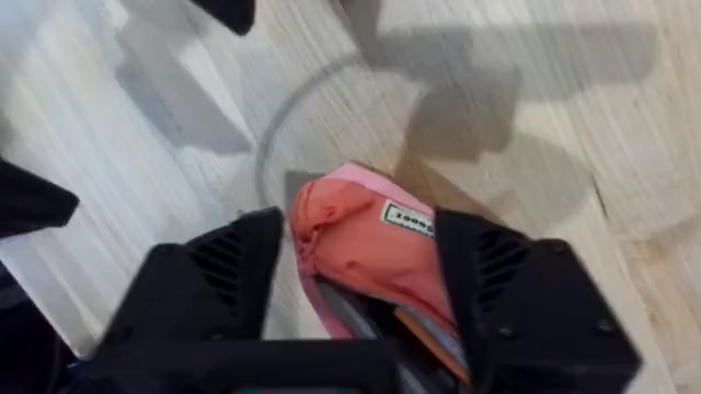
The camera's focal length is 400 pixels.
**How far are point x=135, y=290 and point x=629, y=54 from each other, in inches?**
roughly 10.5 in

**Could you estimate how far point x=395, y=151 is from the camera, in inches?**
roughly 10.1 in

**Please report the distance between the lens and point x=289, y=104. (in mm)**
roughly 260 mm

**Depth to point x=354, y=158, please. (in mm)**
roughly 264 mm

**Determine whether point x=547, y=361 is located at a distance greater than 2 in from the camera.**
yes

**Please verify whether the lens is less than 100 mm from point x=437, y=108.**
no

